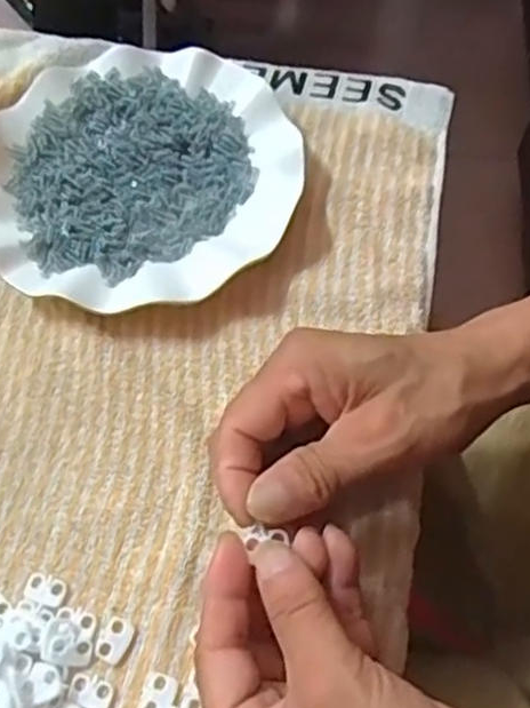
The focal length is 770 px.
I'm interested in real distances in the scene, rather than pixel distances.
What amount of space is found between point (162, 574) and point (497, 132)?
1397 millimetres

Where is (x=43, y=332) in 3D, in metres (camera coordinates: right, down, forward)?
(-0.119, -0.012, 0.401)

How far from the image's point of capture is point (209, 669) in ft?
0.916

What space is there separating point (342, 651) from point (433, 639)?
23.3 centimetres

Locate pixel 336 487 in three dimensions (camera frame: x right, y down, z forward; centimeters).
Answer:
(2.7, 5.2, 30.5)

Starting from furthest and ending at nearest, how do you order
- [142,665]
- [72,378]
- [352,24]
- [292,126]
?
1. [352,24]
2. [292,126]
3. [72,378]
4. [142,665]

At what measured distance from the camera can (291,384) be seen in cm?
30.6

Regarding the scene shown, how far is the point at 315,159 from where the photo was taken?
0.453 m

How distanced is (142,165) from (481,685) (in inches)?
13.64

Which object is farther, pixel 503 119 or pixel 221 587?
pixel 503 119

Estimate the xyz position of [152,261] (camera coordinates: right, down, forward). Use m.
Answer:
(-0.063, -0.051, 0.416)

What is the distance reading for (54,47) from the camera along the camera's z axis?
0.489 meters

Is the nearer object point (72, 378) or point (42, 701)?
point (42, 701)

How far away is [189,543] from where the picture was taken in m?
0.348

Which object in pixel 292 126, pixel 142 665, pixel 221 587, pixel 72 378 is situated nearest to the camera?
pixel 221 587

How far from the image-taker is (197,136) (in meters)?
0.447

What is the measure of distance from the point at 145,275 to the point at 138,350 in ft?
0.137

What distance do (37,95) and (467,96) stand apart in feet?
4.026

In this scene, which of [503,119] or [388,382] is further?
[503,119]

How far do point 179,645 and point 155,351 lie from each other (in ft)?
0.473

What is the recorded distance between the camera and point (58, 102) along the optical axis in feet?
1.489

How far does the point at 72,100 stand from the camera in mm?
454

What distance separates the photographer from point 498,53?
4.740ft
